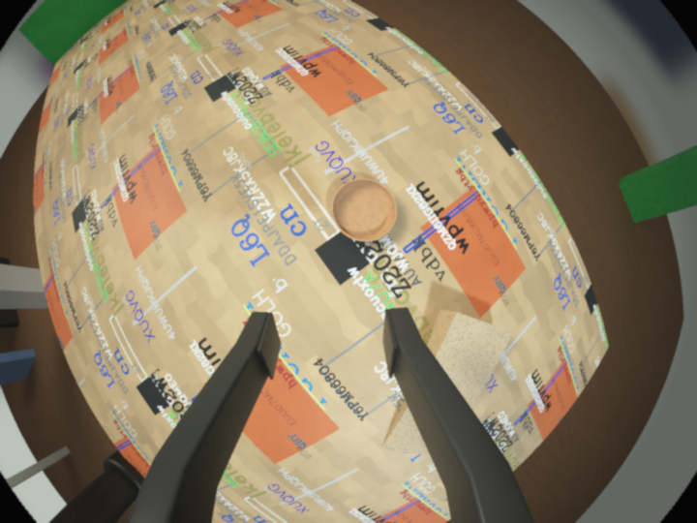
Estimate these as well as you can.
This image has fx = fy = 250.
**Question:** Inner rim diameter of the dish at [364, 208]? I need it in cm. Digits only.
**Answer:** 6.0

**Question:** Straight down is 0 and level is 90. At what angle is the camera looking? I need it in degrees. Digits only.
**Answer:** 8

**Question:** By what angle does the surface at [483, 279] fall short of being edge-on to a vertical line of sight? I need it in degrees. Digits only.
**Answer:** 90

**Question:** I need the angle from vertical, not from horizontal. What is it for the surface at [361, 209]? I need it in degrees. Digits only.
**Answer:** 90

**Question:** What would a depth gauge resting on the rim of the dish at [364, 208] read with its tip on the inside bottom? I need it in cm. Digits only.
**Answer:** 1.1

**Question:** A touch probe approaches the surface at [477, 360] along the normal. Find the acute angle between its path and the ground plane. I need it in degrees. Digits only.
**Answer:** 78

